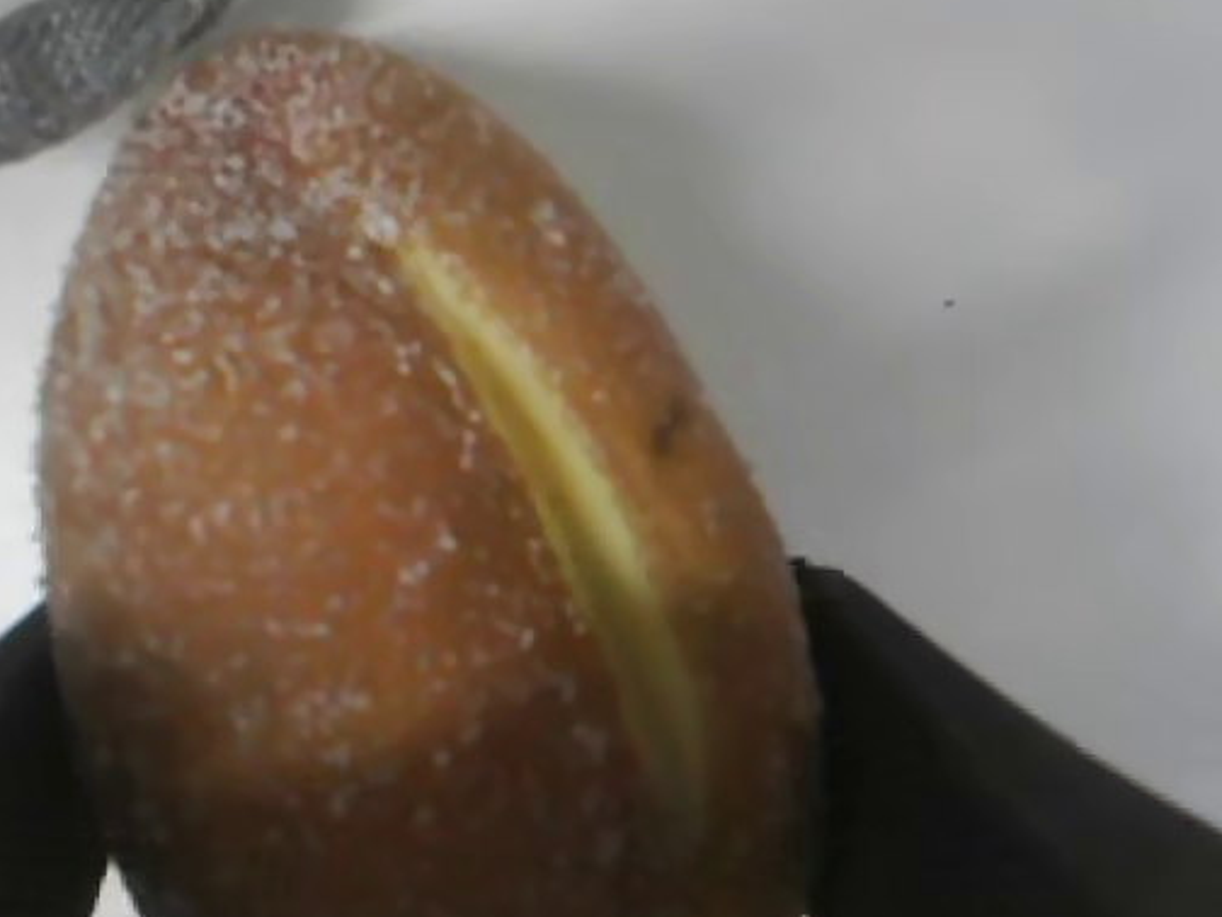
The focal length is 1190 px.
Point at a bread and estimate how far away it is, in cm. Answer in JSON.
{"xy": [408, 547], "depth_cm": 8.5}
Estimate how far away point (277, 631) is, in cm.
8.7
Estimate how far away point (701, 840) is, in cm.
8.9
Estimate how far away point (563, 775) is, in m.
0.085
